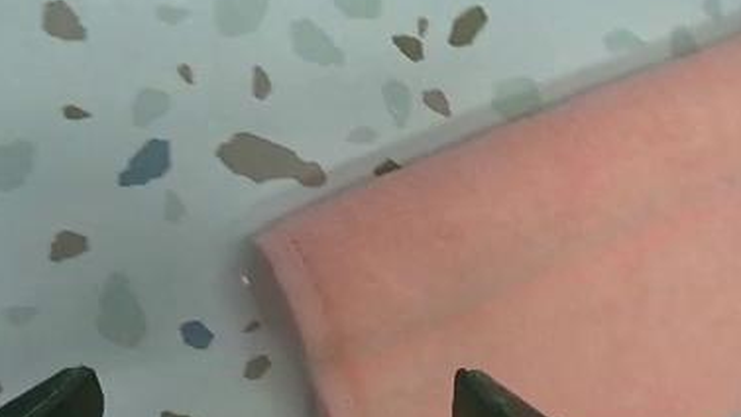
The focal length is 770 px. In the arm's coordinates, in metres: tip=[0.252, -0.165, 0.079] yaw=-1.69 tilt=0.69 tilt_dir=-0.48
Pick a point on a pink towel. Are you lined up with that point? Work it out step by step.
Pink towel: at (663, 250)
Where the gripper would land if lowered straight down: (210, 297)
Gap right in the image ≈ 0.139 m
Gap up in the image ≈ 0.010 m
Image right, in the arm's axes = (cos(yaw), sin(yaw)) = (cos(-1.69), sin(-1.69)) = (-0.119, -0.993)
Image up, in the arm's axes = (-sin(yaw), cos(yaw)) = (0.993, -0.119)
Move = gap right * image right + gap up * image up = 0.139 * (-0.119, -0.993) + 0.010 * (0.993, -0.119) = (-0.007, -0.139) m
Target = tip + move = (0.252, -0.165) + (-0.007, -0.139) = (0.245, -0.304) m
Distance to move = sqrt((-0.007)^2 + (-0.139)^2) = 0.139 m
Lined up (within 0.02 m)? 0.139 >= 0.02, so no
